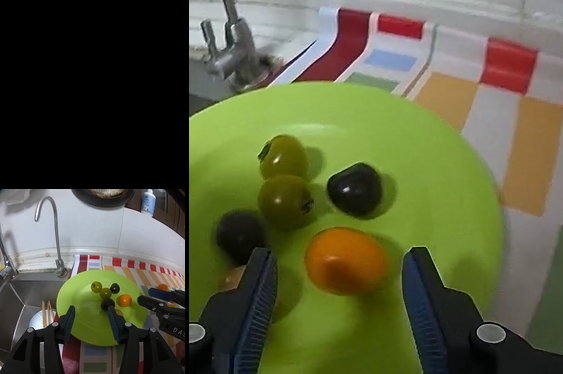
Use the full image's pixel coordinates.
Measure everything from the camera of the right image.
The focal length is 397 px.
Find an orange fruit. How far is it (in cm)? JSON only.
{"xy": [345, 261], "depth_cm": 15.8}
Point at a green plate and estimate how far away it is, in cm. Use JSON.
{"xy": [436, 160], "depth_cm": 21.3}
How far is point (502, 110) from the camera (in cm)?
26.2
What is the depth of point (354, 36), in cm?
34.4
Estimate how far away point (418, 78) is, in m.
0.301
